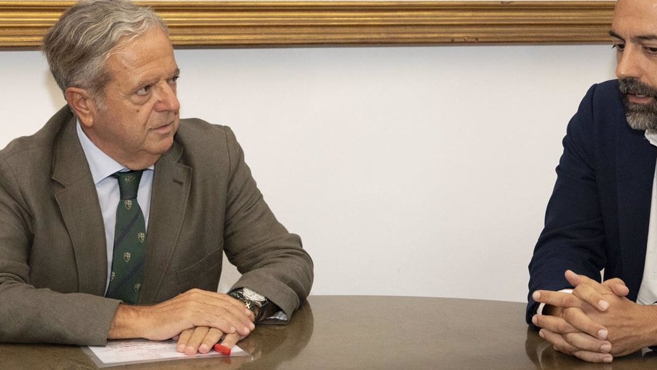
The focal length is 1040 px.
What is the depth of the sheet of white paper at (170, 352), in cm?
208.4
